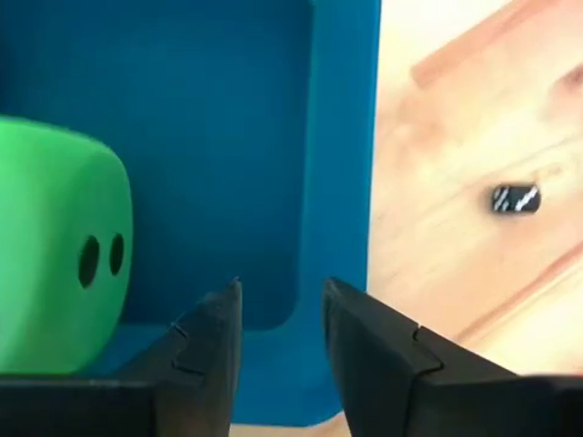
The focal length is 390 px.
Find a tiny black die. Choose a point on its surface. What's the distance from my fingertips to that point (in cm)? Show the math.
Where the fingertips would meet: at (284, 290), depth ≈ 11.0 cm
Tiny black die: at (516, 199), depth ≈ 18.0 cm
Forward = object depth − fingertip depth = 18.0 − 11.0 = 7.0 cm
Right of the fingertips ≈ 11.4 cm
Down from the fingertips ≈ -2.9 cm
Straight-line distance = √(forward² + right² + down²) = √(7.0² + 11.4² + (-2.9)²) = 13.7 cm
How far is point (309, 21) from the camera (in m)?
0.184
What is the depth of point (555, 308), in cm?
18.9
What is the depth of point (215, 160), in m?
0.185
